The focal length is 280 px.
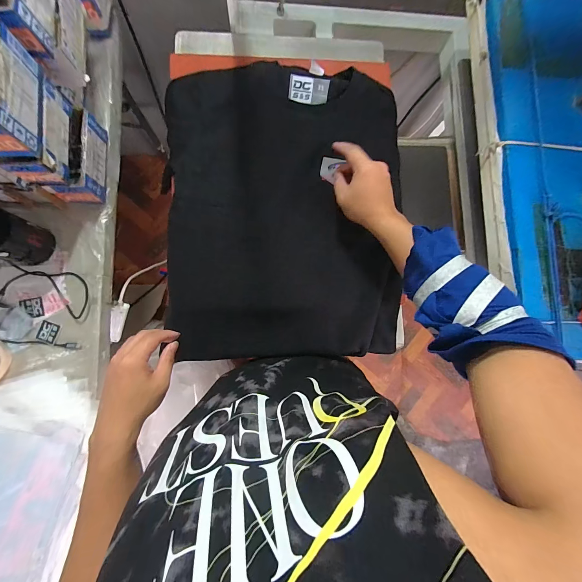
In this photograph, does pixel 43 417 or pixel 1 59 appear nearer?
pixel 1 59

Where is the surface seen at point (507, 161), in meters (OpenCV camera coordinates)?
(0.310, -0.185, 0.396)

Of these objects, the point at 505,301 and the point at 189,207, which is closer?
the point at 505,301

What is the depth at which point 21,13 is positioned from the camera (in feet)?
1.26

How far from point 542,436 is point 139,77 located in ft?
4.02

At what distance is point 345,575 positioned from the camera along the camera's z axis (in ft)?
0.47

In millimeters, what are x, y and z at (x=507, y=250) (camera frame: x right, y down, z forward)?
(311, -58, 397)

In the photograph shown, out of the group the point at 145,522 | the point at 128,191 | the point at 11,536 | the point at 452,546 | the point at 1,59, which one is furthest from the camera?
the point at 128,191

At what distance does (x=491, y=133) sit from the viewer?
41.5cm

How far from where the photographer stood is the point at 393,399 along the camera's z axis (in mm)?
1377

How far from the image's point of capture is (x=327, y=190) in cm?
48.6

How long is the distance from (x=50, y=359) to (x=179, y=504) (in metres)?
0.52

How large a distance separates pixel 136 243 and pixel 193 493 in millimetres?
1453

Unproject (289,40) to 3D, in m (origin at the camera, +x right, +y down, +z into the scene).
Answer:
(-0.003, -0.491, 0.541)

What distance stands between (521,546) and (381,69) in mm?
669

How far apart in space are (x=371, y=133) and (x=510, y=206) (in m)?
0.27

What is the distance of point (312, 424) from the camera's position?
273 mm

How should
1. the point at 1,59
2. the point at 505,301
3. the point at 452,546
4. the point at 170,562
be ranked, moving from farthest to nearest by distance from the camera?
1. the point at 1,59
2. the point at 505,301
3. the point at 170,562
4. the point at 452,546

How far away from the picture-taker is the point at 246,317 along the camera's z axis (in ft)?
1.60

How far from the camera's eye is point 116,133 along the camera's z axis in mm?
628

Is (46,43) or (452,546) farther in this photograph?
(46,43)

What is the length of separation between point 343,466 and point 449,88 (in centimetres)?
74.4

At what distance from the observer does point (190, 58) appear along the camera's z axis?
503 mm
